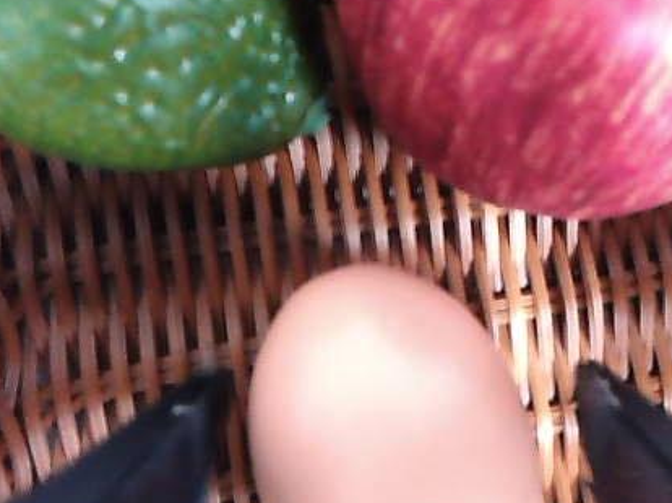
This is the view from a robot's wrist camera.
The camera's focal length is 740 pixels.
- When you look at this picture and think about how far things are from the camera, which would you say is nearer, the surface at 567,44 or the surface at 81,46?
= surface at 567,44
- Estimate the distance from the camera to the surface at 377,383. [inches] Number only.
= 4.0
- Depth of the surface at 323,85 minus depth of the surface at 65,67? [inches] Number only.
= 0.9
- Let me check the distance from the surface at 327,422 to the surface at 65,67. [inches] Number only.
= 2.2
- What's the length of the vector from the surface at 567,44 to the surface at 377,383? [inches] Number only.
= 2.1
- Along the optical axis, what's the offset from the surface at 534,17 to the surface at 327,422? [inches] Number only.
= 1.3
